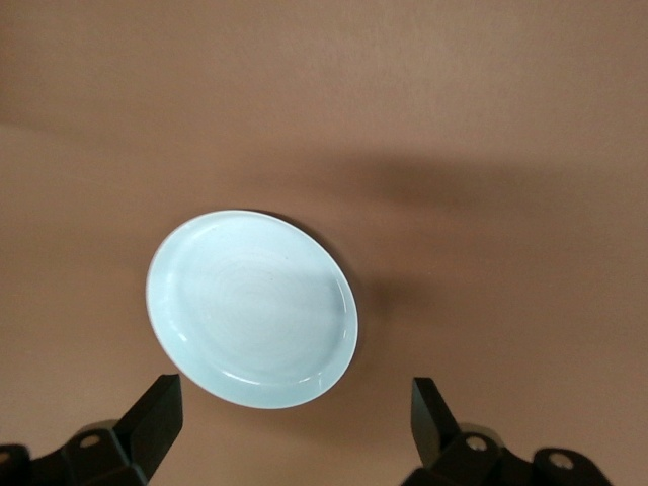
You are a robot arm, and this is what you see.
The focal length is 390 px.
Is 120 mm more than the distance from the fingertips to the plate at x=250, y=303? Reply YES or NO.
NO
